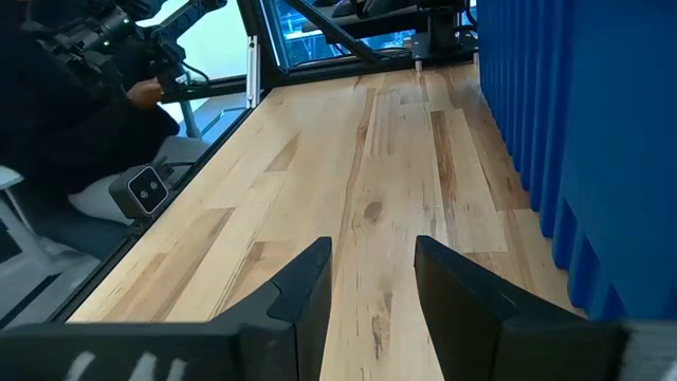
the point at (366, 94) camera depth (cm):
59.9
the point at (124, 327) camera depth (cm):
3.5
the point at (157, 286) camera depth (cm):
30.0
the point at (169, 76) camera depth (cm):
76.0
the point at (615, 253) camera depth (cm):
14.8
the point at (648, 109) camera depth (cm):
10.9
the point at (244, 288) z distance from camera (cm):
27.9
